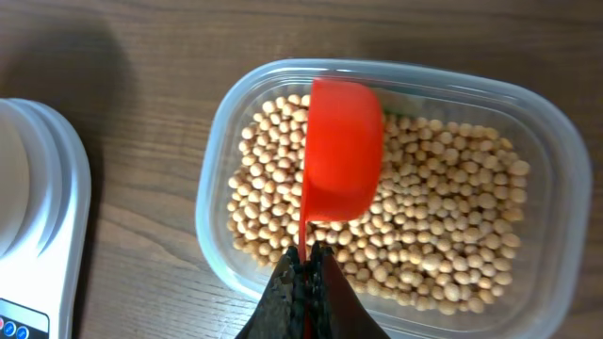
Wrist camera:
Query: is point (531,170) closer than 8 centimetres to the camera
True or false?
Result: false
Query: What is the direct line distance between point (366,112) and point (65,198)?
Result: Straight line: 23.6 centimetres.
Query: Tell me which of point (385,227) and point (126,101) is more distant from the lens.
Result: Point (126,101) is further away.
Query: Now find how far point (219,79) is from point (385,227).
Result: Roughly 16.3 centimetres in a straight line.
